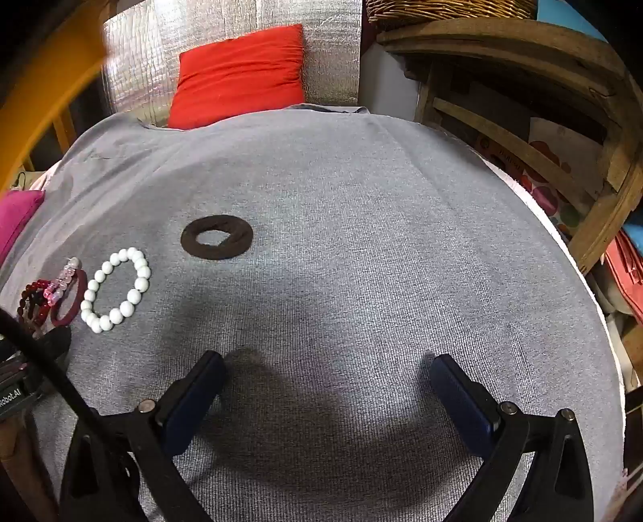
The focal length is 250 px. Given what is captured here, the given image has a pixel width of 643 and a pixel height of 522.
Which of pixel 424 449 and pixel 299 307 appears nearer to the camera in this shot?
pixel 424 449

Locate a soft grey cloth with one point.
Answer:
(362,225)

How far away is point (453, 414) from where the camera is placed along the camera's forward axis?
0.077m

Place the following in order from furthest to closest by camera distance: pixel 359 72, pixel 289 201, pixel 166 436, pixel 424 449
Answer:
pixel 359 72 > pixel 289 201 > pixel 424 449 > pixel 166 436

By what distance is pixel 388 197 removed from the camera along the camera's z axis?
18.9 centimetres

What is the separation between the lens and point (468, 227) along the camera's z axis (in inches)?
6.77

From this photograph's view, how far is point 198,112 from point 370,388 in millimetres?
719

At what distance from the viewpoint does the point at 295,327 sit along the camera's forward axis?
11.9 cm

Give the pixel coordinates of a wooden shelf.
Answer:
[523,100]

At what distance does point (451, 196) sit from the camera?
7.88 inches

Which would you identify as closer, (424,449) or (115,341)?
(424,449)

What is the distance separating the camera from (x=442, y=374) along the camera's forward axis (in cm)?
9.0

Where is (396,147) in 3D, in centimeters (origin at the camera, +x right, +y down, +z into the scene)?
(8.4, -16.3, 25.6)

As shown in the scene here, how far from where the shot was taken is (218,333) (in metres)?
0.115

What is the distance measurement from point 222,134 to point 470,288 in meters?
0.401

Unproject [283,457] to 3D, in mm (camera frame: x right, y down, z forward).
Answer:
(-17, 70, 81)

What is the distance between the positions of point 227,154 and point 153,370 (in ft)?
0.844

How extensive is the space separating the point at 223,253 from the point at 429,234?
0.455 ft

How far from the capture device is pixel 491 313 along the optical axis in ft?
0.404
